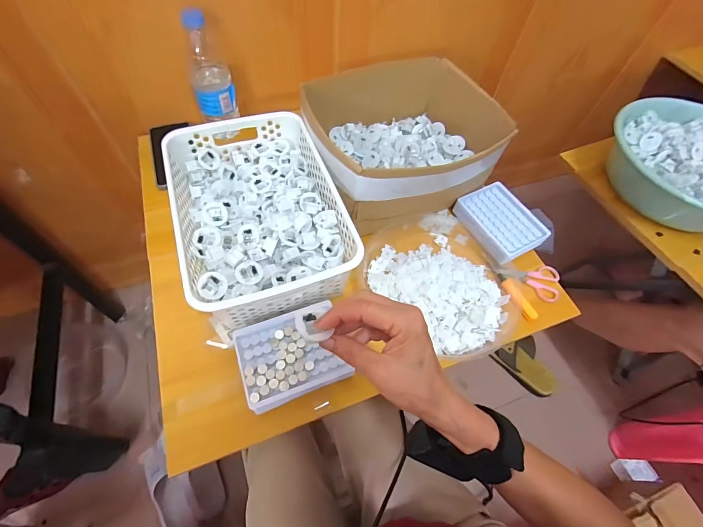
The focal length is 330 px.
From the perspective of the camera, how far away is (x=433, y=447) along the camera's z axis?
30.4 centimetres

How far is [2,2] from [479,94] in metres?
0.704

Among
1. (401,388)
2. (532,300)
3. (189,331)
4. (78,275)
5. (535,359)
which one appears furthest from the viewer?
(535,359)

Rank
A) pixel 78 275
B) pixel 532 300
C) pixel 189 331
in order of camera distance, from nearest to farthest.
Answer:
1. pixel 189 331
2. pixel 532 300
3. pixel 78 275

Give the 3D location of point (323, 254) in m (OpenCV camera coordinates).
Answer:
(-0.038, -0.012, 0.446)

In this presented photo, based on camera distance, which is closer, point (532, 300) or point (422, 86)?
point (532, 300)

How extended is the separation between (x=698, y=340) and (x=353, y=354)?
0.762 metres

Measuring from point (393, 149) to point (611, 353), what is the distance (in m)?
0.885

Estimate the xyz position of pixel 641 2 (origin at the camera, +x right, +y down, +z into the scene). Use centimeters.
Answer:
(65.5, -59.0, 75.6)

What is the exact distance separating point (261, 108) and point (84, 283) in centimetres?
63.2

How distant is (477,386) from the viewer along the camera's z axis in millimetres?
985

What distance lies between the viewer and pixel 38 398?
56.8 centimetres

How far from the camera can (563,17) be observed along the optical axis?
2.557ft

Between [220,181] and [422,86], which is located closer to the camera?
[220,181]

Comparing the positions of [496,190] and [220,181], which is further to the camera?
[496,190]

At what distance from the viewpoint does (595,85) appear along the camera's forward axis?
95.4 cm

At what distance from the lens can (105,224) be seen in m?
0.929

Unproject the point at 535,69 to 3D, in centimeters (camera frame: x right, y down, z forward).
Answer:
(49.0, -51.6, 89.0)

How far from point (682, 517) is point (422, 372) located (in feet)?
2.762

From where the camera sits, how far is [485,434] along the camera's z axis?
272 millimetres

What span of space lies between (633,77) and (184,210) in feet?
4.174

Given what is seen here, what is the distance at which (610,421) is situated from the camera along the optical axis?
37.35 inches

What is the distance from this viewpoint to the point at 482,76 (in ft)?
2.649
